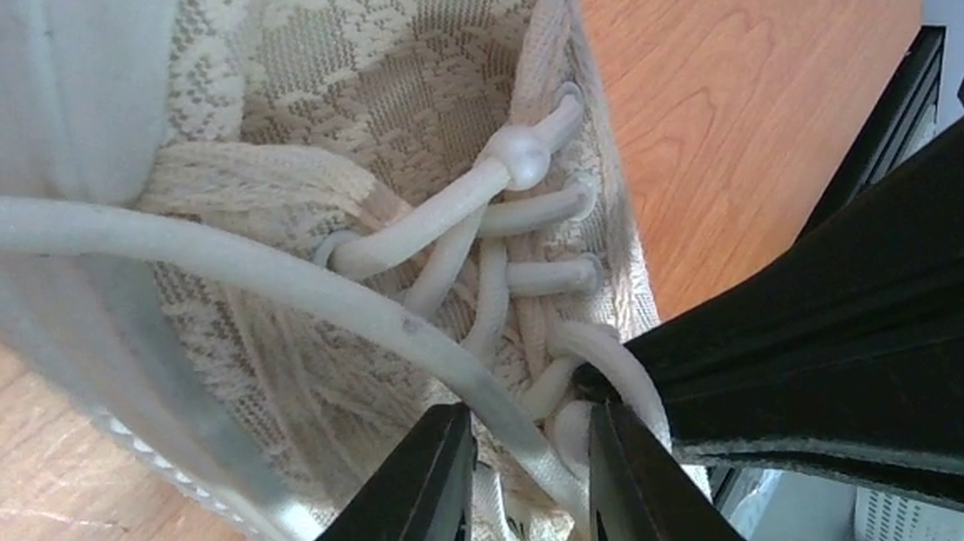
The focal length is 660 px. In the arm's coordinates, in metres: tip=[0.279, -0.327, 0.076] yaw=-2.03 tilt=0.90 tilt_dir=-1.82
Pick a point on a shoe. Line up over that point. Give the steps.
Shoe: at (376, 101)
Where the gripper would land: (526, 440)
Offset right in the image ≈ 0.000 m
Offset up in the image ≈ 0.048 m
Image right, in the arm's axes = (cos(yaw), sin(yaw)) = (cos(-2.03), sin(-2.03)) = (-0.443, -0.896)
Image up, in the arm's axes = (-sin(yaw), cos(yaw)) = (0.896, -0.443)
Move = offset right * image right + offset up * image up = 0.000 * (-0.443, -0.896) + 0.048 * (0.896, -0.443) = (0.043, -0.021) m
Goal = tip + move = (0.279, -0.327) + (0.043, -0.021) = (0.322, -0.348) m
Distance to move = sqrt(0.043^2 + (-0.021)^2) = 0.048 m
Lined up before the move (within 0.02 m)? 0.048 >= 0.02, so no
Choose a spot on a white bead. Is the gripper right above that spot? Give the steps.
White bead: at (513, 146)
Where the gripper would land: (526, 440)
Offset right in the image ≈ 0.006 m
Offset up in the image ≈ 0.043 m
Image right, in the arm's axes = (cos(yaw), sin(yaw)) = (cos(-2.03), sin(-2.03)) = (-0.443, -0.896)
Image up, in the arm's axes = (-sin(yaw), cos(yaw)) = (0.896, -0.443)
Move = offset right * image right + offset up * image up = 0.006 * (-0.443, -0.896) + 0.043 * (0.896, -0.443) = (0.036, -0.024) m
Goal = tip + move = (0.279, -0.327) + (0.036, -0.024) = (0.315, -0.351) m
Distance to move = sqrt(0.036^2 + (-0.024)^2) = 0.043 m
Lined up (within 0.02 m)? 0.043 >= 0.02, so no
